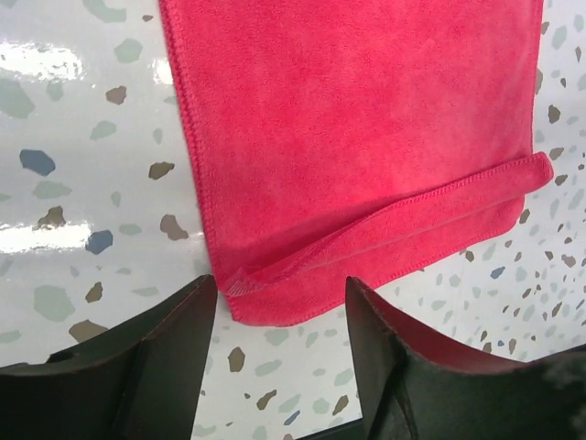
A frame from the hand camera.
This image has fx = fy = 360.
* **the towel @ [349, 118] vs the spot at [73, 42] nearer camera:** The spot at [73, 42].
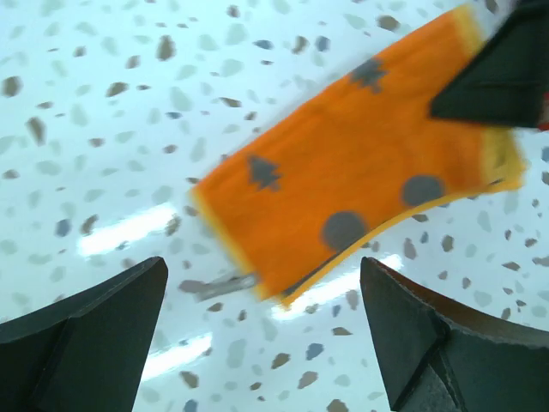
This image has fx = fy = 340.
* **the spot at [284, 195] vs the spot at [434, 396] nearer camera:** The spot at [434, 396].
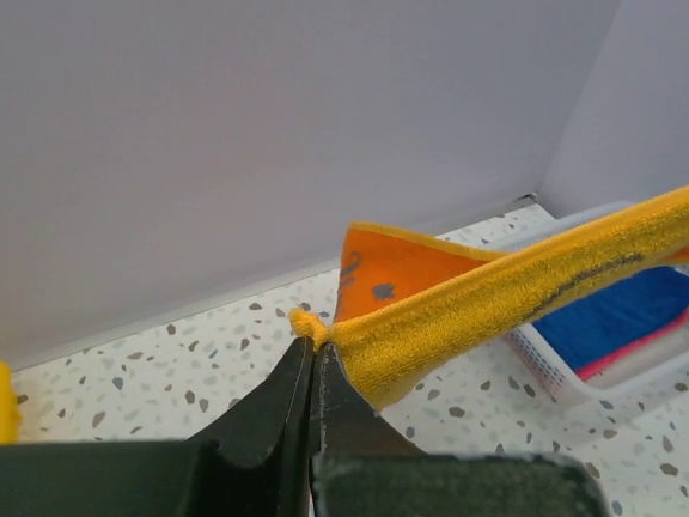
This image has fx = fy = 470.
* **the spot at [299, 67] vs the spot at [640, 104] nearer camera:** The spot at [299, 67].
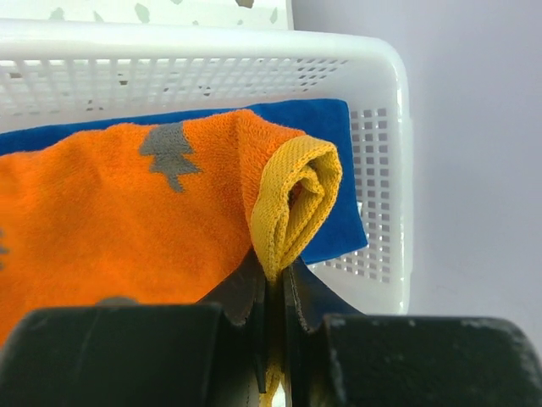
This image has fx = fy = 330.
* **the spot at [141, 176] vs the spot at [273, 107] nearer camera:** The spot at [141, 176].
